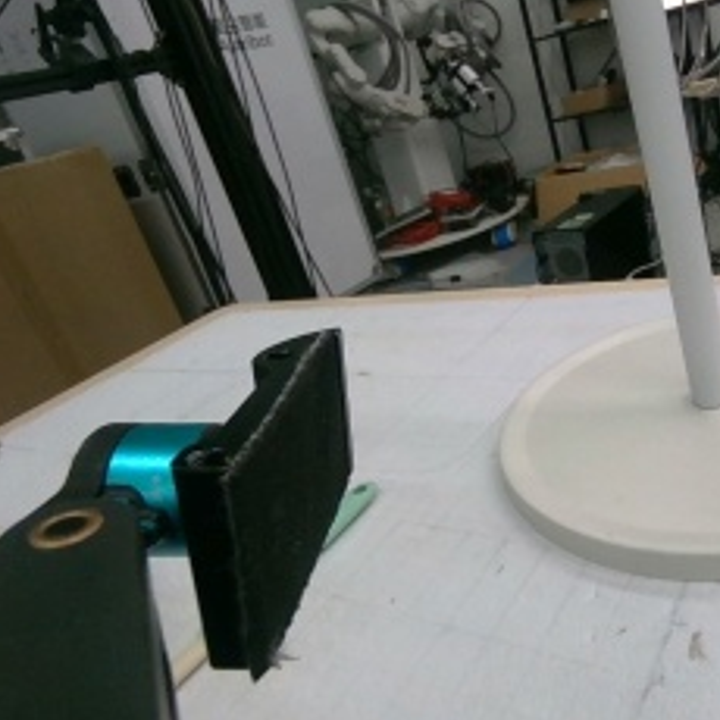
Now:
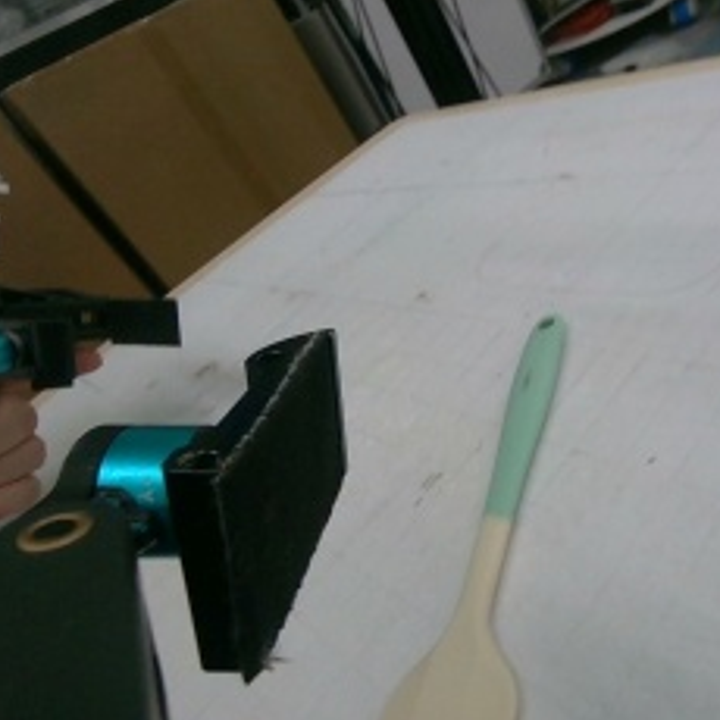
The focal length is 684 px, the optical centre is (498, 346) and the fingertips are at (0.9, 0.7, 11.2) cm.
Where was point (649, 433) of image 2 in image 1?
[394, 580]
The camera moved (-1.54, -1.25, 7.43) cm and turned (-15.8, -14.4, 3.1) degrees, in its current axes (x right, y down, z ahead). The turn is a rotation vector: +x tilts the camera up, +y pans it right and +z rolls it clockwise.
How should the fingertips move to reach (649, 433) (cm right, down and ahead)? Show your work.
Same point in image 1: (394, 580)
Lens distortion: small
Corrected for the turn = (394, 580) rotated by (15.8, 14.4, -3.1) degrees = (576, 382)
Shift in x = 576 - 649 = -73 px
Pixels from centre = 576 - 498 = 78 px
Depth = (focal length * move right - pixels from centre * move ahead) / shift = (684 * (-1.54) - 78 * 7.43) / (-73) = (-1053.36 - 579.54) / (-73) = -1632.9 / (-73) = 22.4 cm
Right of the camera = (x - centre x) * depth / focal length = (649 - 498) * 22.4 / 684 = 4.9 cm
Down from the camera = (y - centre y) * depth / focal length = (433 - 346) * 22.4 / 684 = 2.8 cm
Offset = (right, down, depth) - fingertips = (4.9, 2.8, 22.4) - (0.9, 0.7, 11.2) = (4.0, 2.1, 11.2) cm
Between the fingers? no
